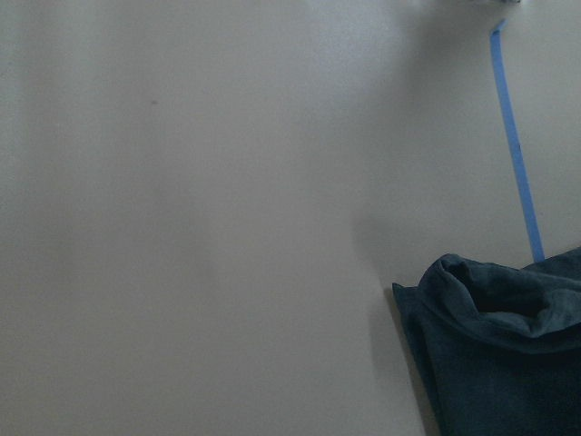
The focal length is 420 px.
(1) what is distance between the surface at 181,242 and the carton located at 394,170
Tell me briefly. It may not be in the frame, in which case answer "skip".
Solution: skip
(2) The surface at 349,114 is how far from the surface at 483,187? Answer in a sentence.
Solution: The 3D distance between the surface at 483,187 and the surface at 349,114 comes to 12.0cm.
(3) Point to the shirt, then give the depth in centimetres. It may not be in the frame, in which case answer "skip".
Solution: 498,353, 28.7cm
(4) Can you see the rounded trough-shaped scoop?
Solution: nope
